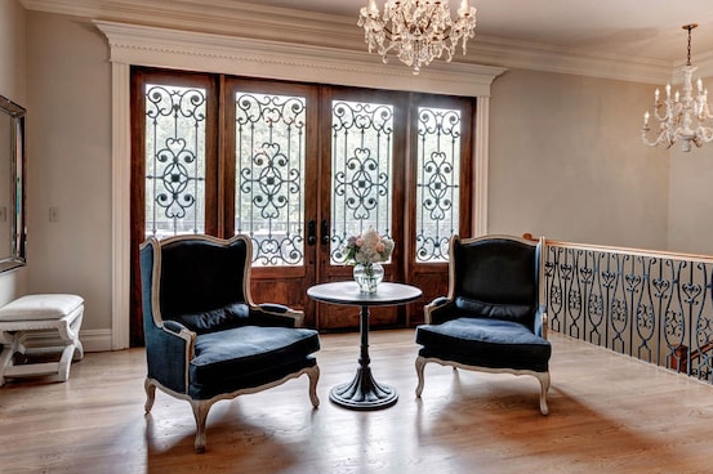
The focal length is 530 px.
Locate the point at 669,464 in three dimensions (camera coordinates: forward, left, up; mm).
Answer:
(2474, -1471, -1068)

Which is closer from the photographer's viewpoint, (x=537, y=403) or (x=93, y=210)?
(x=537, y=403)

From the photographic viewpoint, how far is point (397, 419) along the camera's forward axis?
9.89ft

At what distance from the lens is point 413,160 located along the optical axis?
5.20m

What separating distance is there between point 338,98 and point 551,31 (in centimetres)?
215

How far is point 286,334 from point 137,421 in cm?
92

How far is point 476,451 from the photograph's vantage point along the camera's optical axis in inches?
103

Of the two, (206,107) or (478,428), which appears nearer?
(478,428)

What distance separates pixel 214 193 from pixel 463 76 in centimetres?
265

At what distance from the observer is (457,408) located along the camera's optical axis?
317 centimetres

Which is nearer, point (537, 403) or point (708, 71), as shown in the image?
point (537, 403)

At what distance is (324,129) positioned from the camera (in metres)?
4.96

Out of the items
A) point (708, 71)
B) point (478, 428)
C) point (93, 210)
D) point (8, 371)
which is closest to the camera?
point (478, 428)

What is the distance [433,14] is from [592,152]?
3.67 metres

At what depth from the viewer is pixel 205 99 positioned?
15.2 feet

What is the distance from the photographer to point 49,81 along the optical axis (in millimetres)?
4234

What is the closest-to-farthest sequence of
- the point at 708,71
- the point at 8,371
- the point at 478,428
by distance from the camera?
1. the point at 478,428
2. the point at 8,371
3. the point at 708,71

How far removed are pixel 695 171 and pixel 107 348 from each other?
6.21 m

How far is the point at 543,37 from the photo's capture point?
5218 millimetres

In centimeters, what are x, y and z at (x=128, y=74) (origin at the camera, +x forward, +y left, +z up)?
(437, 184, 132)

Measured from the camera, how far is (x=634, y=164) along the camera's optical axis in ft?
19.6

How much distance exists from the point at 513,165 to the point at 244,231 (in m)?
2.82

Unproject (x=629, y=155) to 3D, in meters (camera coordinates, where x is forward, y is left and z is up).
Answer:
(5.95, -3.12, 0.93)
